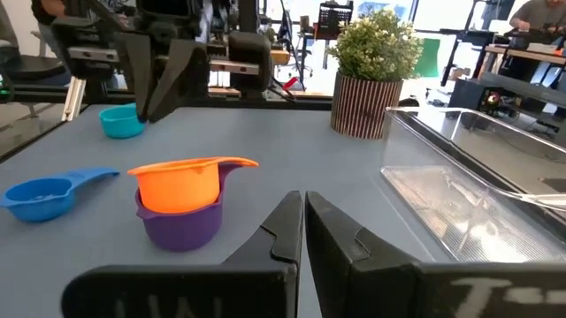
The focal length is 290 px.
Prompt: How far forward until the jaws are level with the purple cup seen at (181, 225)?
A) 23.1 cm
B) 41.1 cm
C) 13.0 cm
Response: C

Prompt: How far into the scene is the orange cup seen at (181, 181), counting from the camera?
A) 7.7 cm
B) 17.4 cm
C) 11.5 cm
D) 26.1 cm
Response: D

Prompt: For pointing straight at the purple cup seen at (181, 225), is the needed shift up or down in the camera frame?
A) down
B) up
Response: A

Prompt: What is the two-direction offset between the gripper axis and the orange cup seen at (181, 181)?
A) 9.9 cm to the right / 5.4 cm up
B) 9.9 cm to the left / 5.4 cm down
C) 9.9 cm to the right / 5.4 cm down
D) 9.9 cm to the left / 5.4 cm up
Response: B

